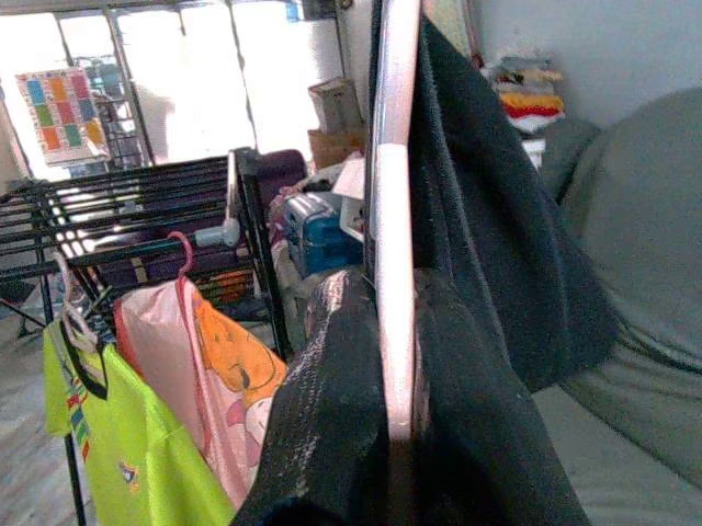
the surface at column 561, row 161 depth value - 93.7 centimetres
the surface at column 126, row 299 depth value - 66.4 centimetres
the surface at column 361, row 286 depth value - 8.4 centimetres
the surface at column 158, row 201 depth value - 80.9 centimetres
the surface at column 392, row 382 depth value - 7.0 centimetres
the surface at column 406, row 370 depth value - 7.0 centimetres
